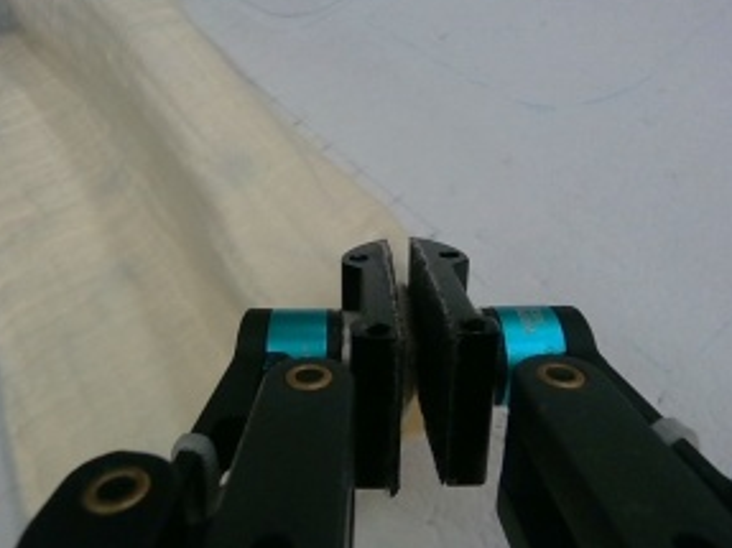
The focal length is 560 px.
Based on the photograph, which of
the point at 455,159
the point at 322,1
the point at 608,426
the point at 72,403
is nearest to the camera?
the point at 608,426

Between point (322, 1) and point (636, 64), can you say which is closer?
point (636, 64)

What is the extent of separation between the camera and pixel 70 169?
8.83 inches

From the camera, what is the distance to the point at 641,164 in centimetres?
18.0

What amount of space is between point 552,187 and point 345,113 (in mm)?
84

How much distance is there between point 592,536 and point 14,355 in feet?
0.61

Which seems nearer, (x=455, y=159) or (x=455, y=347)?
(x=455, y=347)

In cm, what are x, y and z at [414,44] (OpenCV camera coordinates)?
(2.0, -9.6, 23.2)

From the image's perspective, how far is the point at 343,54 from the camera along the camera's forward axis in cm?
23.6

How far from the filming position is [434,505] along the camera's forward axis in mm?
134

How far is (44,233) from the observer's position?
0.675ft

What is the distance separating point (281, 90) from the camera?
9.03 inches

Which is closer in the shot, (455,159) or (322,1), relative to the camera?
(455,159)

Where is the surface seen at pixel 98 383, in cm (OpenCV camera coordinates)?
(-8.2, 3.4, 16.6)

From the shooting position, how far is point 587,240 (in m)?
0.17

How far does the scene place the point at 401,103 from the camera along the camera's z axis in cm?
21.4

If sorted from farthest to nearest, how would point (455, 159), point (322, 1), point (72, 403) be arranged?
point (322, 1), point (455, 159), point (72, 403)

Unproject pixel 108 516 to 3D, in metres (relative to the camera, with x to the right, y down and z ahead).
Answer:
(-0.024, 0.023, 0.051)

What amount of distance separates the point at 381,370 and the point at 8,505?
0.13 m

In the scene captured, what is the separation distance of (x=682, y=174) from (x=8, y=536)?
0.22m

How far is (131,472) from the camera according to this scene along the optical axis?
0.06 meters

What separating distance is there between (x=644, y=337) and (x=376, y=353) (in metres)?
0.10
